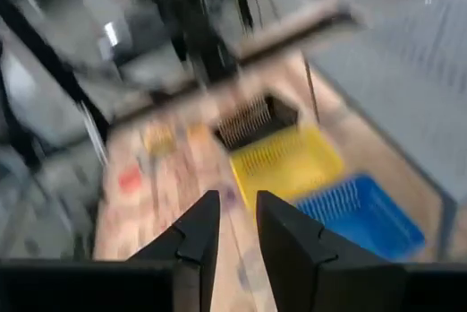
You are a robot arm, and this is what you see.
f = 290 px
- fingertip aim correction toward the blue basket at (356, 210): Right 199 mm / down 169 mm
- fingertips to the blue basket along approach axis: 265 mm
